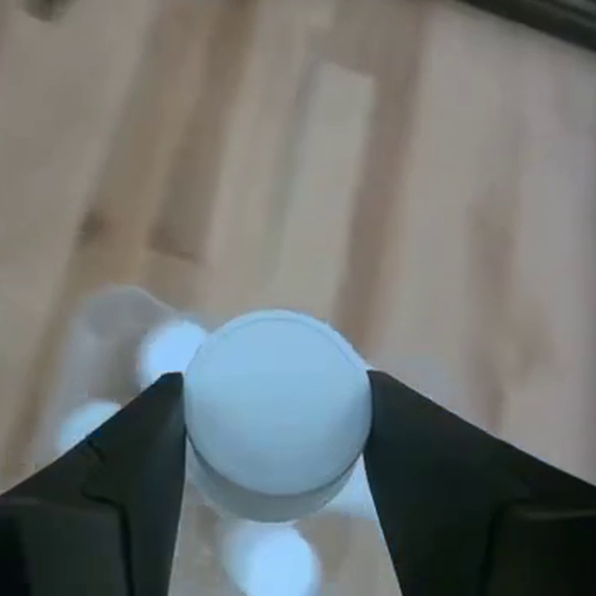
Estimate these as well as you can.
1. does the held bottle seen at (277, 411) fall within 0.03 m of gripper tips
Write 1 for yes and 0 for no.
1
